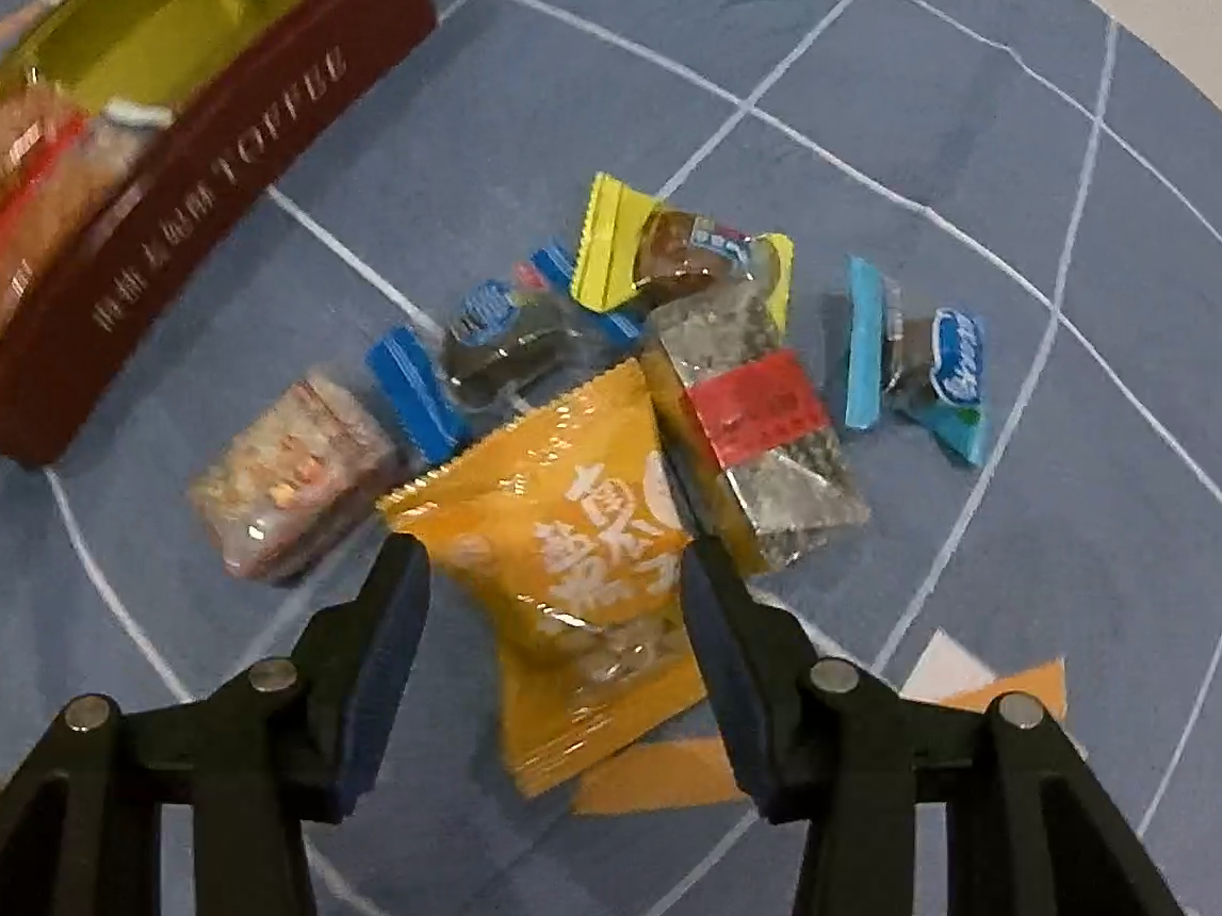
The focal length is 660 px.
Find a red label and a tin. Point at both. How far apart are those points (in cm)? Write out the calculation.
Red label: pixel (748, 425), depth: about 12.7 cm
Tin: pixel (224, 174), depth: about 18.6 cm
Offset across the image: about 16.3 cm
Depth offset = 18.6 - 12.7 = 5.9 cm
Distance = sqrt(offset across the image^2 + depth offset^2) = sqrt(16.3^2 + 5.9^2) = 17.3 cm
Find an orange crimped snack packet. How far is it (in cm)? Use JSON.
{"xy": [573, 554], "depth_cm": 13.4}
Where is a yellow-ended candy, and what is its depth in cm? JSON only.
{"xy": [671, 245], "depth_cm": 15.8}
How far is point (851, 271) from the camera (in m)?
0.15
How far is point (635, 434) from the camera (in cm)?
14.8
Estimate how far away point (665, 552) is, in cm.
13.1
